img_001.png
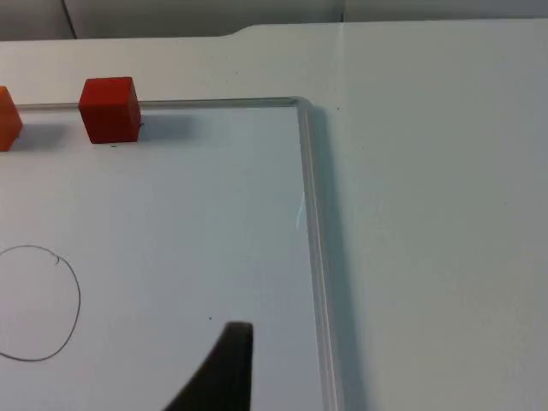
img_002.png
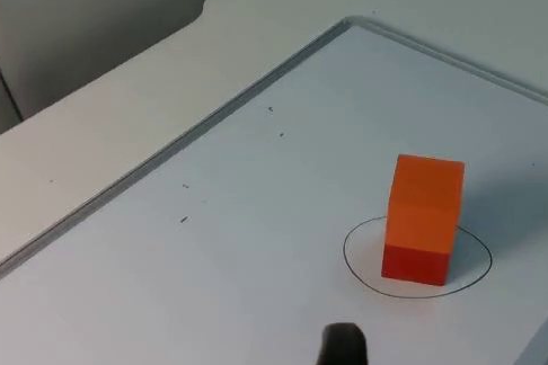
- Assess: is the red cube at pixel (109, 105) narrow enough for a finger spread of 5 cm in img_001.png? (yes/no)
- No
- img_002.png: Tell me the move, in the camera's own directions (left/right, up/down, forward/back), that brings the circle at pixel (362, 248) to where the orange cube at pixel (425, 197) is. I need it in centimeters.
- Right 3.7 cm, up 4.6 cm, back 9.7 cm
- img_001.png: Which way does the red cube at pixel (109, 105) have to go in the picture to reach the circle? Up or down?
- Down
